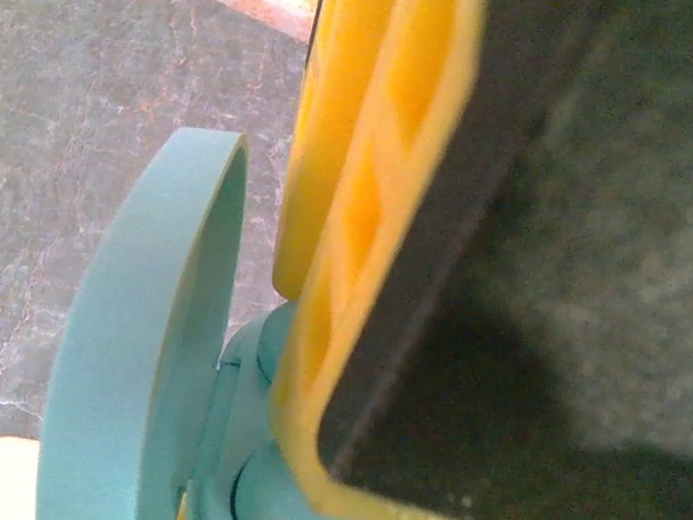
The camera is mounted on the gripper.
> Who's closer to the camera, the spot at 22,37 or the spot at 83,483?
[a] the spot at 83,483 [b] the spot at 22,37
a
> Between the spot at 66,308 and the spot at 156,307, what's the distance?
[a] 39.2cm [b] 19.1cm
a
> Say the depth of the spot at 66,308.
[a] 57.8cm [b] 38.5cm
b
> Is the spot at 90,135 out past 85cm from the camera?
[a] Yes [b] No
b
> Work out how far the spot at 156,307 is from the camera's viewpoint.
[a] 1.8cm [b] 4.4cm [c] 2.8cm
b
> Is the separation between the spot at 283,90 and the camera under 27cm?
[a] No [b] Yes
a
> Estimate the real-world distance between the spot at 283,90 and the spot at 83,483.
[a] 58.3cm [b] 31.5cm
a
